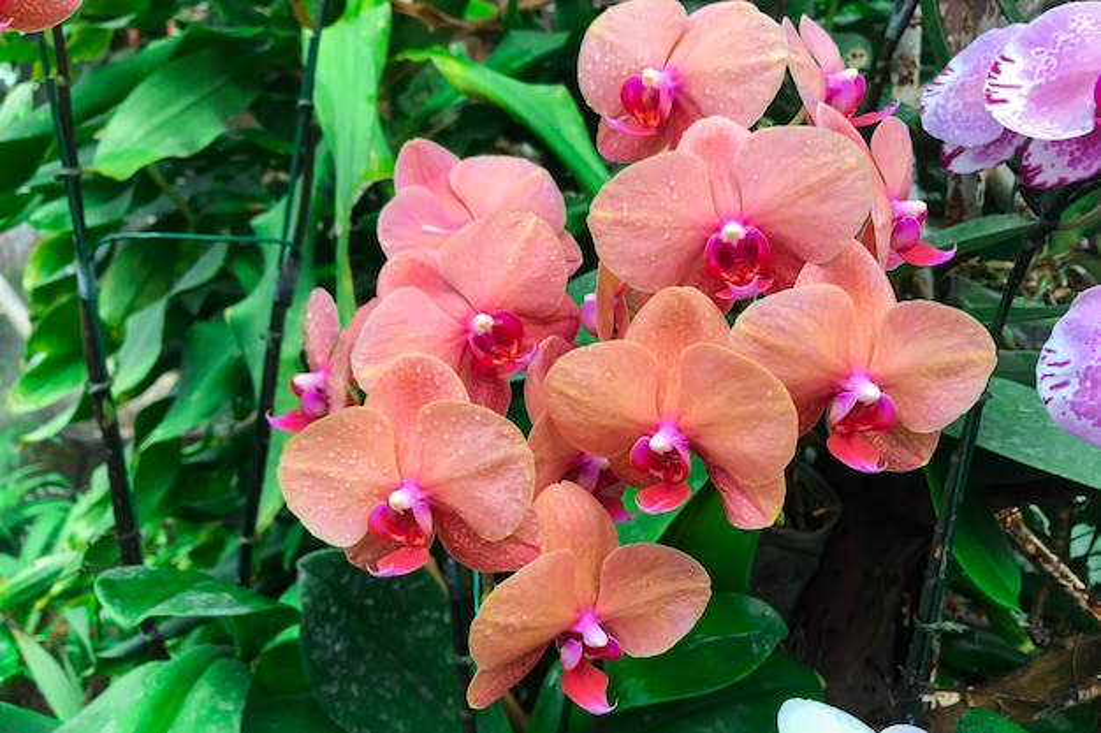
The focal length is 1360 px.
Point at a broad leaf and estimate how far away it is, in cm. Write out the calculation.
Position in the image: (174, 113)
Edge pixels: (92, 166), (250, 65)
Span in pixels = √((250 - 92)² + (166 - 65)²) = 188 px
True span ≈ 11.2 cm
Distance from the camera = focal length · true span / span in pixels = 1360 · 11.2 / 188 = 81.0 cm
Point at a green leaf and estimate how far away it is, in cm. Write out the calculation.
Position in the image: (528, 111)
Edge pixels: (407, 51), (609, 176)
Span in pixels = √((609 - 407)² + (176 - 51)²) = 238 px
True span ≈ 12.4 cm
Distance from the camera = focal length · true span / span in pixels = 1360 · 12.4 / 238 = 70.9 cm
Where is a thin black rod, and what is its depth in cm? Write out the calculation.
Position in the image: (92, 317)
Edge pixels: (55, 27), (155, 654)
Span in pixels = √((155 - 55)² + (654 - 27)²) = 635 px
True span ≈ 28.2 cm
Distance from the camera = focal length · true span / span in pixels = 1360 · 28.2 / 635 = 60.4 cm
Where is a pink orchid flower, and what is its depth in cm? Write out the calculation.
Position in the image: (730, 210)
Edge pixels: (593, 238), (871, 181)
Span in pixels = √((871 - 593)² + (238 - 181)²) = 284 px
True span ≈ 8.9 cm
Distance from the camera = focal length · true span / span in pixels = 1360 · 8.9 / 284 = 42.6 cm
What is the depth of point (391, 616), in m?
0.584
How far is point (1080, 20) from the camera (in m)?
0.419
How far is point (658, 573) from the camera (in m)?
0.425
